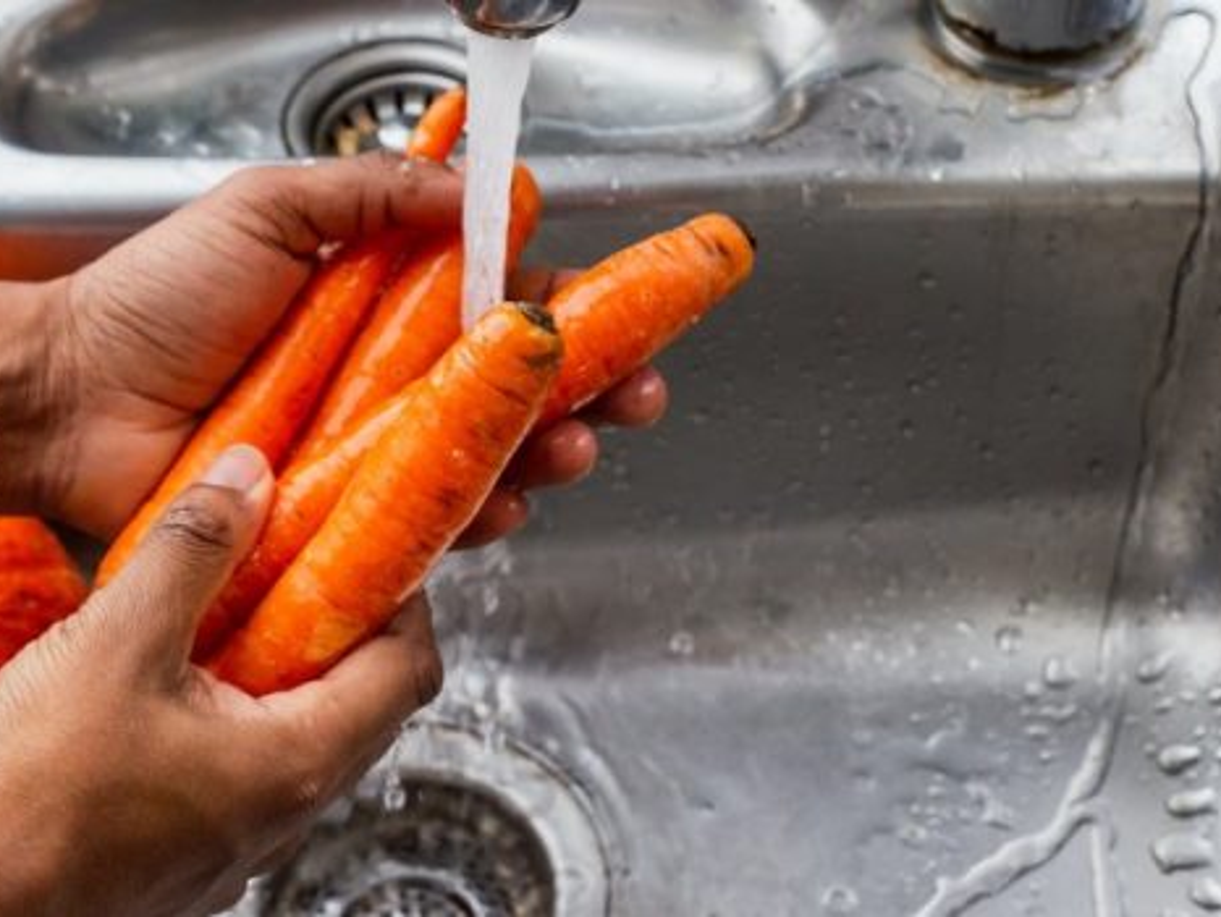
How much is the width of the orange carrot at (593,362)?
32 mm
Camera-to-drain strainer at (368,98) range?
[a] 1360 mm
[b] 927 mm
[b] 927 mm
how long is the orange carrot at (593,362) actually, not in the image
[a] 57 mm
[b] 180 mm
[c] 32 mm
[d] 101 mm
[b] 180 mm
